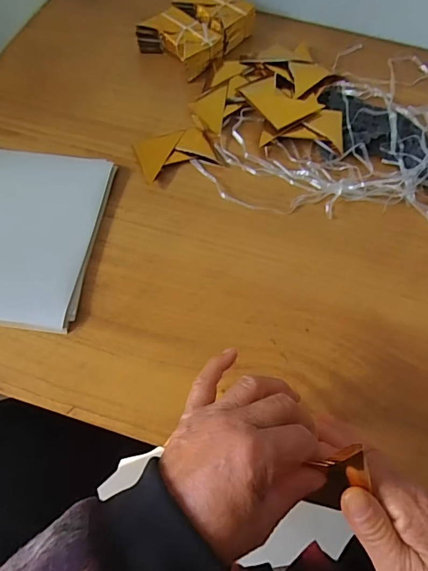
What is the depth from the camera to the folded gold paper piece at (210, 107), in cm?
55.2
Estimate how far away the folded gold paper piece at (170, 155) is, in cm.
52.9
